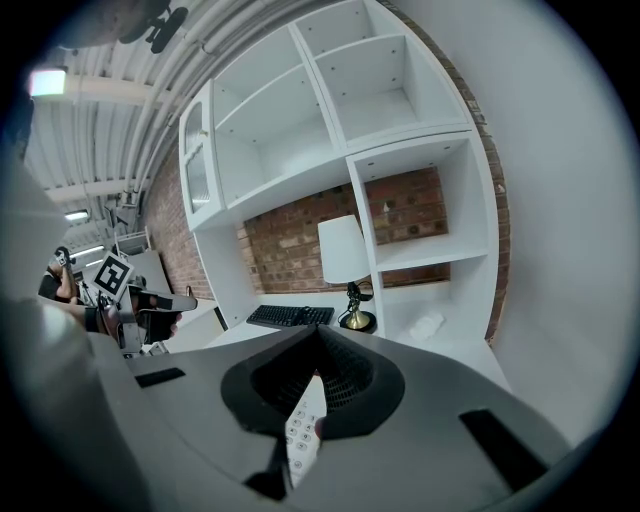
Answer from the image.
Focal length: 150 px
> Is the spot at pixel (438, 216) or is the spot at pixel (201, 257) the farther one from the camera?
The spot at pixel (201, 257).
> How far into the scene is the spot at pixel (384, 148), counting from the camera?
25.8 cm.
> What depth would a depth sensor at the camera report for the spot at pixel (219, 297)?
64.5 cm.
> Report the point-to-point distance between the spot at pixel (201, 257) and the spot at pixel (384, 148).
78.9 cm.
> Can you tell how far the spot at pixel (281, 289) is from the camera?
86.8 cm.
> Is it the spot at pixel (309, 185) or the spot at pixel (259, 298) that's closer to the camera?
The spot at pixel (309, 185).
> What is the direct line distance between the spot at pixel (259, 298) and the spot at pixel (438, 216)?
96.7 cm.
